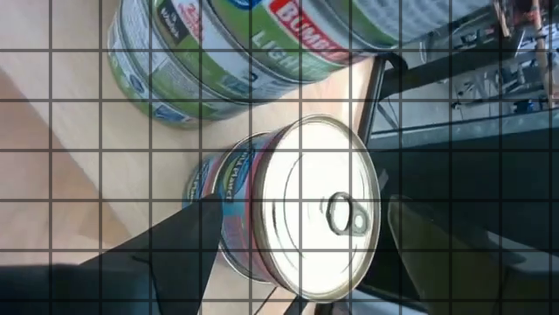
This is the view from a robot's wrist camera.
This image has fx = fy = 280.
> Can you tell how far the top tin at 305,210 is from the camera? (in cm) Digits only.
12
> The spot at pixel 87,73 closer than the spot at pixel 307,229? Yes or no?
no
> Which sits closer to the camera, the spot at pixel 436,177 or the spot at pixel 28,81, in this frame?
spot at pixel 28,81
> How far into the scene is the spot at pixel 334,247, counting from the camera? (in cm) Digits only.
13
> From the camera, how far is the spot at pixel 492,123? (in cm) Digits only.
116
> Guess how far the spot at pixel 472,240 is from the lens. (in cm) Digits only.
7
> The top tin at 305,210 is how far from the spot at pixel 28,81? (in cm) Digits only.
14
